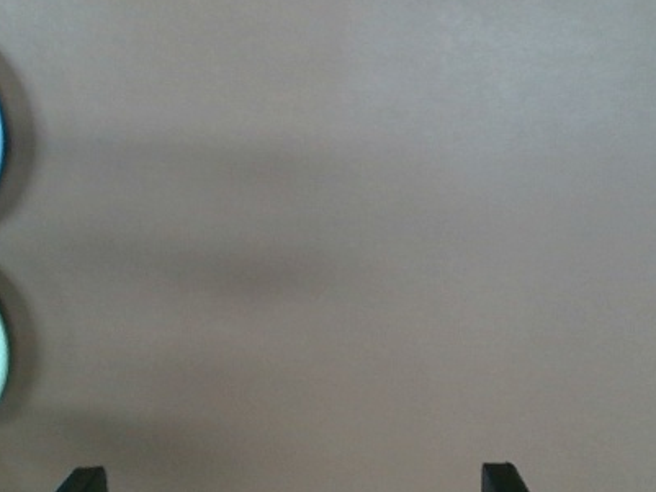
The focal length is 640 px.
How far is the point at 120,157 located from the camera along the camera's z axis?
1.810ft

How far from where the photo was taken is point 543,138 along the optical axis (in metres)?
0.511

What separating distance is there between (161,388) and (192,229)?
15.7cm

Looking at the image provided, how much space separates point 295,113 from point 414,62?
4.17 inches

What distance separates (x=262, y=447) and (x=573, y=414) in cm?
28.6

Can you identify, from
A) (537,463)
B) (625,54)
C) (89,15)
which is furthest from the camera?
(537,463)

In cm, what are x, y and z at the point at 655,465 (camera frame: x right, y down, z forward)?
(29.6, 19.8, 56.4)

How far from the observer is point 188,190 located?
55.2cm

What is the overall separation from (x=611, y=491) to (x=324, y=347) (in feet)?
0.968

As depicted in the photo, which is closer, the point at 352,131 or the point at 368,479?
the point at 352,131

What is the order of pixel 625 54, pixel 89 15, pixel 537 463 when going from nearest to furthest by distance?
pixel 625 54 → pixel 89 15 → pixel 537 463

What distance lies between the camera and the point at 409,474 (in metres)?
0.590

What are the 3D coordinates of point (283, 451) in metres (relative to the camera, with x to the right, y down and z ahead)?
(-0.041, 0.194, 0.598)

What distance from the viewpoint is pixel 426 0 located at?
19.59 inches

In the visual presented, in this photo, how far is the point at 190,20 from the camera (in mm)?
520

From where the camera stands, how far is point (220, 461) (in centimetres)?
60.7

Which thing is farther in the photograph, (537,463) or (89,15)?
(537,463)

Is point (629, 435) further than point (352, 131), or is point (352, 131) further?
point (629, 435)

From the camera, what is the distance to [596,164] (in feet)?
1.679

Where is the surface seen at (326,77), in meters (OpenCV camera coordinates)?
(-0.001, -0.138, 0.518)

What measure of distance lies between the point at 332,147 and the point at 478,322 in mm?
197

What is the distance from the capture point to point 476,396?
22.29 inches

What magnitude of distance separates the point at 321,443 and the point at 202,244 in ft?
0.709
